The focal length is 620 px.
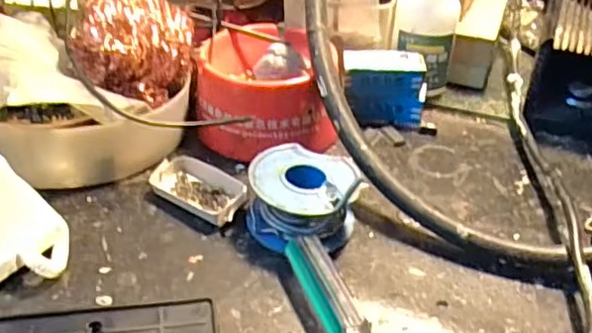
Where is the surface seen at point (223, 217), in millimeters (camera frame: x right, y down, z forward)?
(-35, 25, 302)

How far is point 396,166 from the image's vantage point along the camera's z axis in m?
0.35

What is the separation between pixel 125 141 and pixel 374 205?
0.13 meters

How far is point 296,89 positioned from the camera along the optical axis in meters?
0.33

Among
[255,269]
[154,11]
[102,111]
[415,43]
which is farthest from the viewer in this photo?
[415,43]

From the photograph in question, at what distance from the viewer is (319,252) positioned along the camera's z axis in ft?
0.88

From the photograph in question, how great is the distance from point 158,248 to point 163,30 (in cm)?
12.6

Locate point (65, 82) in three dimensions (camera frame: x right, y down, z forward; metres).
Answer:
(-0.113, -0.041, 0.307)

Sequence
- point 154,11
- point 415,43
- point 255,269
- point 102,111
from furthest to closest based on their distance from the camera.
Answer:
point 415,43
point 154,11
point 102,111
point 255,269

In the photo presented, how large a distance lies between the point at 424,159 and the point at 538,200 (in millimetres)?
66

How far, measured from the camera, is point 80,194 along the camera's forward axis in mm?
316

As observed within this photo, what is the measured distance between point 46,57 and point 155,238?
0.390ft

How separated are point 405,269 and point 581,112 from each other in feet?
0.58

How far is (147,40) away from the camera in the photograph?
1.111 ft

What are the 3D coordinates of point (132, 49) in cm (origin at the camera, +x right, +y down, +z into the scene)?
(-8.8, -6.3, 33.4)

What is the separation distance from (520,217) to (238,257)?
5.78 inches

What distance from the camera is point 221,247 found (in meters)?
0.29

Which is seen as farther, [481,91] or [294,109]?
[481,91]

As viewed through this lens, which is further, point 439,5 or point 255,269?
point 439,5

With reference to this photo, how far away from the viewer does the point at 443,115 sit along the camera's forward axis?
397 mm

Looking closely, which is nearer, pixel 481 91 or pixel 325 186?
pixel 325 186

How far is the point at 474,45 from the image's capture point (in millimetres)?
403

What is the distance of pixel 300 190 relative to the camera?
0.945 ft
